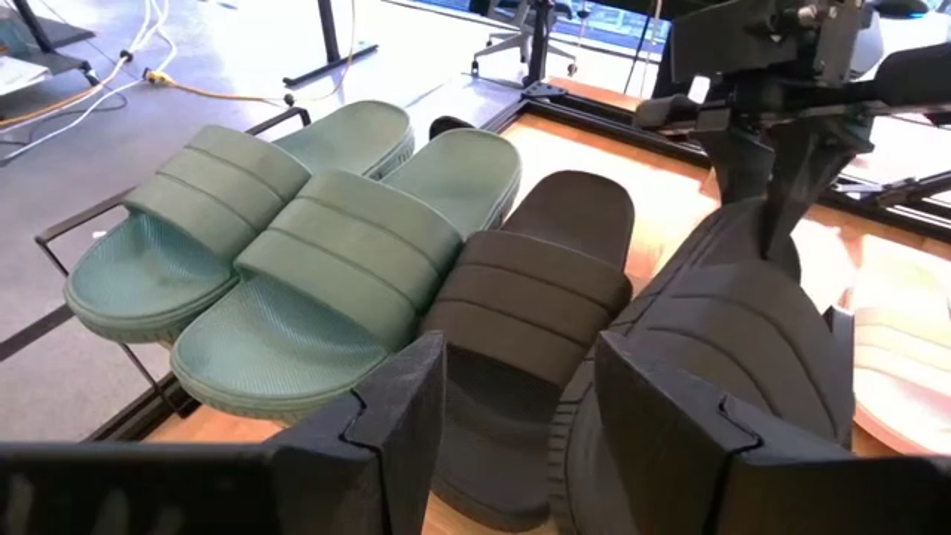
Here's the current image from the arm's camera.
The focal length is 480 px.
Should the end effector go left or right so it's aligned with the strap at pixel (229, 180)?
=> left
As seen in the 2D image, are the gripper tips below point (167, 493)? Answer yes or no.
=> no
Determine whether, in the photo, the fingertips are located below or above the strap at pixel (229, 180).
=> below
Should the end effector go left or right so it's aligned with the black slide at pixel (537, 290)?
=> right
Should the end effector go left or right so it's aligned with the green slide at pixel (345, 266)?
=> left
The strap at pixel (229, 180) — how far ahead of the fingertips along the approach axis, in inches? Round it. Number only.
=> 6
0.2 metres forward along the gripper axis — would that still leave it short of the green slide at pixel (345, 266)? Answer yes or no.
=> no
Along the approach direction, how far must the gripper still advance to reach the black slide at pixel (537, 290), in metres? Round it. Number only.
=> 0.09
